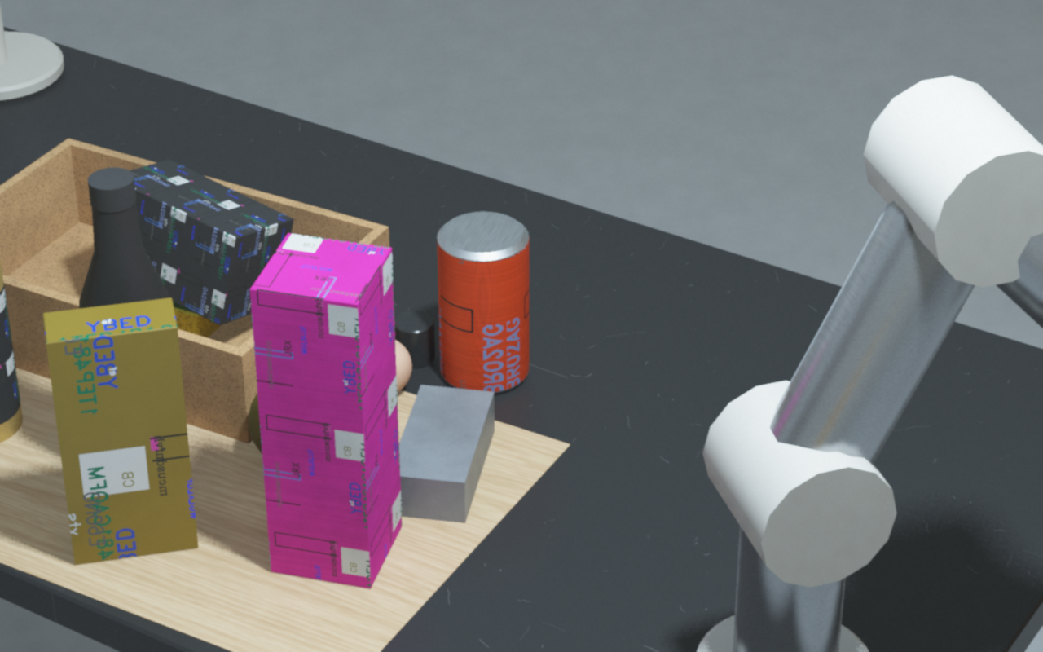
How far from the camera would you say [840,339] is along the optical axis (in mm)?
1355

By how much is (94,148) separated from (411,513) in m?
0.474

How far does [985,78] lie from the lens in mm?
3549

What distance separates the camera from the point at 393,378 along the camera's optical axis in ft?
5.184

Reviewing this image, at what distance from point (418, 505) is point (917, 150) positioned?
495mm

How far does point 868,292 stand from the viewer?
4.404 ft

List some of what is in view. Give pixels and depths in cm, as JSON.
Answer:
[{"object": "box", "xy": [328, 407], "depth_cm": 152.7}, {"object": "block", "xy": [444, 451], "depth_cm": 167.0}]

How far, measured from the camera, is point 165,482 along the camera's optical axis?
1.601 meters

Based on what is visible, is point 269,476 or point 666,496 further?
point 666,496

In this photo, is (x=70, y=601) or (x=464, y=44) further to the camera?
(x=464, y=44)

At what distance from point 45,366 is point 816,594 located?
66.0 centimetres

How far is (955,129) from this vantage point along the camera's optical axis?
4.280 ft

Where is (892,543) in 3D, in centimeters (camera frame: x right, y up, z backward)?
(25.0, -14.6, -164.0)

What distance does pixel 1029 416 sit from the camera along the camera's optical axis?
1.764 meters

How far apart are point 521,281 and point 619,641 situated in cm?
30.9

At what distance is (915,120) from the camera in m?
1.325

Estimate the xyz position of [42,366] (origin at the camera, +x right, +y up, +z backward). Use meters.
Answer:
(-0.354, -0.030, -1.803)

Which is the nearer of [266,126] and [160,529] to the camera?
[160,529]
